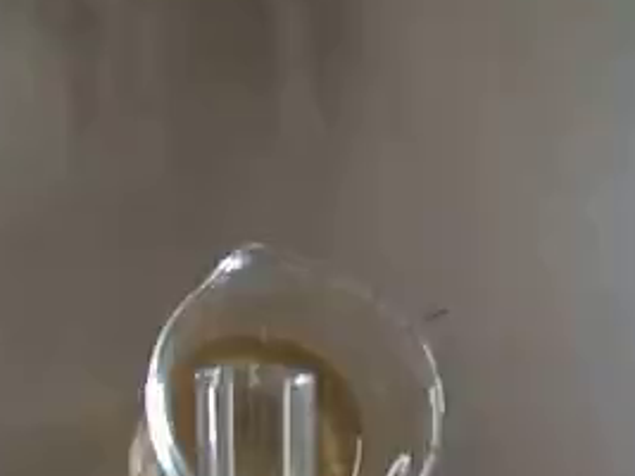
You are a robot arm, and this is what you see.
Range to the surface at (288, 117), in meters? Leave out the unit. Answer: 0.38
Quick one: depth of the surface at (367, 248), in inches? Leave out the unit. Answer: 15
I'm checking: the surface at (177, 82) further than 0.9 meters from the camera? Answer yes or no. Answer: No.
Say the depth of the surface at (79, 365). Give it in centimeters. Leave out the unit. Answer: 32
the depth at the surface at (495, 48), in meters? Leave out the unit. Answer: 0.43
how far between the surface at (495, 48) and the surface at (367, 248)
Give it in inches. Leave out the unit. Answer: 5
